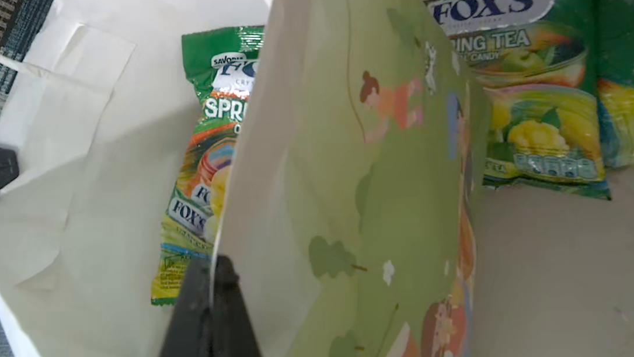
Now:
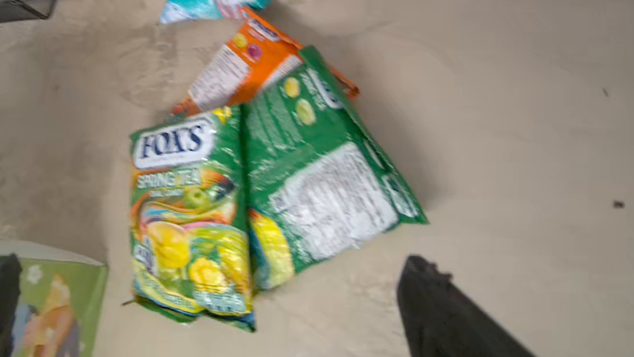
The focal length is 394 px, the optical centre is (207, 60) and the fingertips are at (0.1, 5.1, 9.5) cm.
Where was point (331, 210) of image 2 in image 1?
out of view
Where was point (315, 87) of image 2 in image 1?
out of view
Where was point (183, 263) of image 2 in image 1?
[500, 126]
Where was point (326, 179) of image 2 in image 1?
out of view
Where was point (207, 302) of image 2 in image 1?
[533, 166]
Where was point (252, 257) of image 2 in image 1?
[600, 128]
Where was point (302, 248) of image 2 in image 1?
out of view
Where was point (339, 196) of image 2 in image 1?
out of view
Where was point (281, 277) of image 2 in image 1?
out of view
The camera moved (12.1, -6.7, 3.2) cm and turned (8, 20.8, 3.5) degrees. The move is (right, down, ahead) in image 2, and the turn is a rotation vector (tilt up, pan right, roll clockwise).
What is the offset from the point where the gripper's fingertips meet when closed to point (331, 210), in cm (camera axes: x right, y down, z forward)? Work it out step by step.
In image 1: out of view, so can't triangulate
Depth by eye ≈ 27.8 cm
Right of the camera ≈ 8.8 cm
Down from the camera ≈ 9.9 cm
From the fingertips = (right, down, depth) - fingertips = (8.8, 9.9, 27.8) - (0.1, 5.1, 9.5) = (8.7, 4.8, 18.3) cm
Is that point where the fingertips would close? no
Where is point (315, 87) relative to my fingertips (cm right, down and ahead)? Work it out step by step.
In image 1: out of view, so can't triangulate
Depth by eye ≈ 30.6 cm
Right of the camera = (x - centre x) * depth / focal length = (315 - 207) * 30.6 / 394 = 8.4 cm
Down from the camera = (y - centre y) * depth / focal length = (87 - 60) * 30.6 / 394 = 2.1 cm
From the fingertips = (right, down, depth) - fingertips = (8.4, 2.1, 30.6) - (0.1, 5.1, 9.5) = (8.3, -3.0, 21.1) cm
Is that point where the fingertips would close? no
